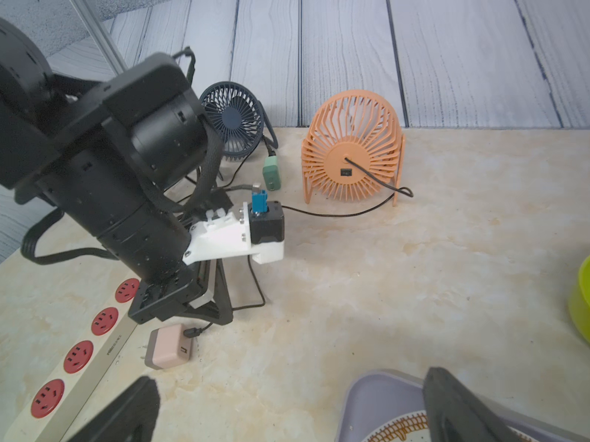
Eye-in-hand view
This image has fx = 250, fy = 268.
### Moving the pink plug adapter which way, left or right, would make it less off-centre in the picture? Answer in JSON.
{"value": "right"}

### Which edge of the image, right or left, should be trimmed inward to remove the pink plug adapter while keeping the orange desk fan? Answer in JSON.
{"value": "left"}

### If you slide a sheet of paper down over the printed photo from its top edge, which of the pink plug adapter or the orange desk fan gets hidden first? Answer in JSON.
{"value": "the orange desk fan"}

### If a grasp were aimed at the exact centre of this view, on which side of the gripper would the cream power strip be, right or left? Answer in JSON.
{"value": "left"}

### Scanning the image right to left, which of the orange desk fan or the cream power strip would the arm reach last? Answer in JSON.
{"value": "the cream power strip"}

